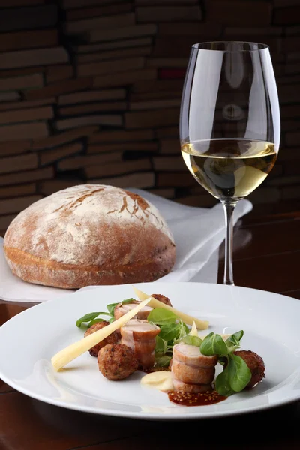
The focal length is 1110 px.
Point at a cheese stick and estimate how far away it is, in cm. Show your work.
Pixel: (92, 339)
Endpoints: (52, 365), (149, 301)
Size in the image = sqrt((149 - 52)^2 + (365 - 301)^2) = 116 px
True size ≈ 10.0 cm
Depth = focal length * true size / size in the image = 1110 * 10.0 / 116 = 95.7 cm
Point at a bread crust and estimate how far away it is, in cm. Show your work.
Pixel: (89, 240)
Endpoints: (4, 241), (172, 237)
Size in the image = sqrt((172 - 4)^2 + (241 - 237)^2) = 168 px
True size ≈ 19.5 cm
Depth = focal length * true size / size in the image = 1110 * 19.5 / 168 = 128.8 cm
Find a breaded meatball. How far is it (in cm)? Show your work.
Pixel: (117, 361)
Endpoints: (97, 358), (138, 365)
Size in the image = sqrt((138 - 97)^2 + (365 - 358)^2) = 42 px
True size ≈ 3.5 cm
Depth = focal length * true size / size in the image = 1110 * 3.5 / 42 = 92.5 cm
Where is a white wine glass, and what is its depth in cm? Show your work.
Pixel: (229, 124)
Endpoints: (229, 43), (229, 282)
Size in the image = 282 - 43 = 239 px
True size ≈ 23.5 cm
Depth = focal length * true size / size in the image = 1110 * 23.5 / 239 = 109.1 cm
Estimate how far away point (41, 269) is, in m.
1.271
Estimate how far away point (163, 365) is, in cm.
96.7
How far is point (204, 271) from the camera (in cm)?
131.6
